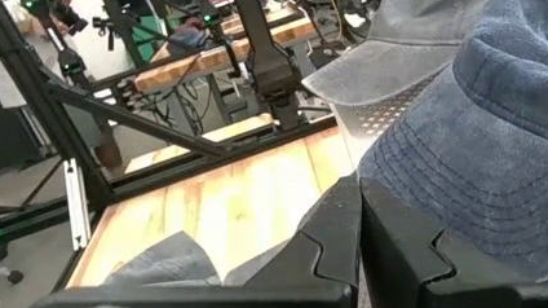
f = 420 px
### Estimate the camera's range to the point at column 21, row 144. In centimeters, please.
Roughly 384.0 centimeters from the viewpoint.

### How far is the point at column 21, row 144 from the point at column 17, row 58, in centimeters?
Straight line: 359.1 centimeters.

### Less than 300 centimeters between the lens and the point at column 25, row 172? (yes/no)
no

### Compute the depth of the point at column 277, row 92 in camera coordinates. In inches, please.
The depth is 29.3 inches.

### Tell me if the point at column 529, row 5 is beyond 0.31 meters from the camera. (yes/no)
no

